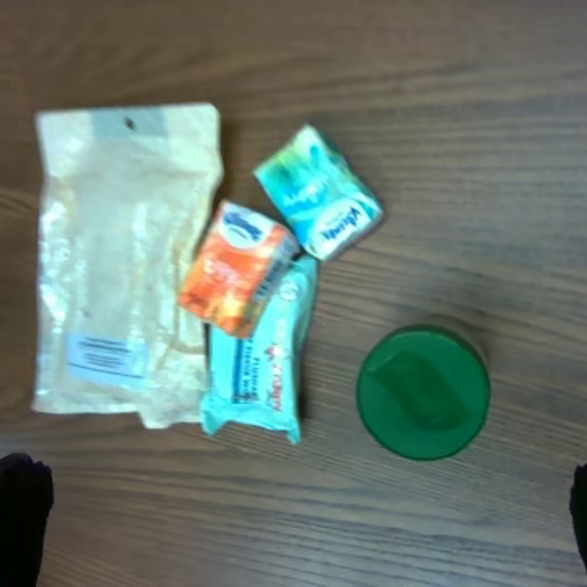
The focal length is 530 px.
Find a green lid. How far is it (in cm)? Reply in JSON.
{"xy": [425, 373], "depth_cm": 25.7}
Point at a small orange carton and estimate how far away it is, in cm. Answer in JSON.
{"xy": [250, 246], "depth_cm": 32.8}
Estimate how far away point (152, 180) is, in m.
0.37
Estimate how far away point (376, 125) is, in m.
0.35
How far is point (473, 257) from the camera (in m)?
0.33
